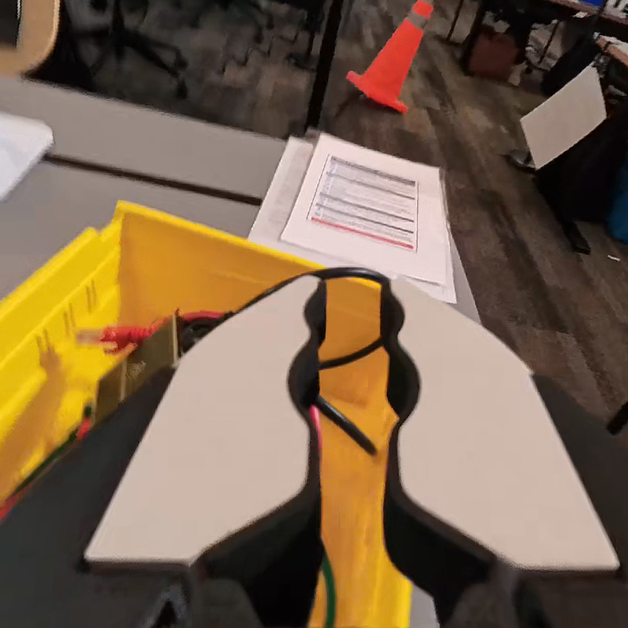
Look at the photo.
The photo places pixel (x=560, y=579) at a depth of 6.1 centimetres.
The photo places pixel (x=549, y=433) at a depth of 8.1 centimetres.
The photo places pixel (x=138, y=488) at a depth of 7.5 centimetres.
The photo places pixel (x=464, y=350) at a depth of 10.0 centimetres.
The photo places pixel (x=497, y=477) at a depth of 7.4 centimetres.
